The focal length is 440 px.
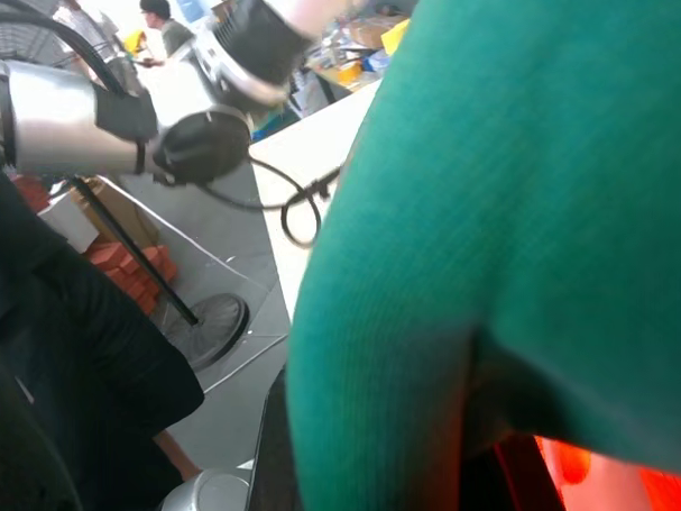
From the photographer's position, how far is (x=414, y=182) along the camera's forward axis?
0.173ft

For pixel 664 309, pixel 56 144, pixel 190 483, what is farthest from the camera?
pixel 190 483

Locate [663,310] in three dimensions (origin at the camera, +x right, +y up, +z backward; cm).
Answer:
(3.8, -0.6, -5.2)

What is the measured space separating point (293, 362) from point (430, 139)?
0.110 ft

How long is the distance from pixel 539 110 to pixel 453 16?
0.015 metres

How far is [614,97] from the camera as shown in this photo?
50 millimetres

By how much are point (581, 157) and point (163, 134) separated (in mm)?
284

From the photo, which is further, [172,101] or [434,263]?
[172,101]

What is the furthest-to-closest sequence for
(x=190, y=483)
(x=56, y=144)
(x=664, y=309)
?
(x=190, y=483), (x=56, y=144), (x=664, y=309)

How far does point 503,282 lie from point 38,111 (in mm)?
295

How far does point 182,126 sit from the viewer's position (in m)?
0.284

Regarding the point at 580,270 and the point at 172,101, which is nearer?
the point at 580,270

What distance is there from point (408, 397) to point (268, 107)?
0.271 m

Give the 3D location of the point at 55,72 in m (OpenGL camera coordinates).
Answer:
(-0.175, 0.112, -0.266)

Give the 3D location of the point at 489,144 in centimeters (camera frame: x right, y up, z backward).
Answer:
(1.7, 1.3, -5.2)

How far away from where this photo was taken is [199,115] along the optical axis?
0.282 meters

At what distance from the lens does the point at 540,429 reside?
0.209ft

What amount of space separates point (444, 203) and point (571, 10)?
0.026m

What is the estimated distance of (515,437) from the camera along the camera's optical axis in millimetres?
64

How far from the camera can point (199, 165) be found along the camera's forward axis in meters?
0.298

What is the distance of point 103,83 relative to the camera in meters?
0.279

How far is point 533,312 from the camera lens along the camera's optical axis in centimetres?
5.5

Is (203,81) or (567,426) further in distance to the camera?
(203,81)
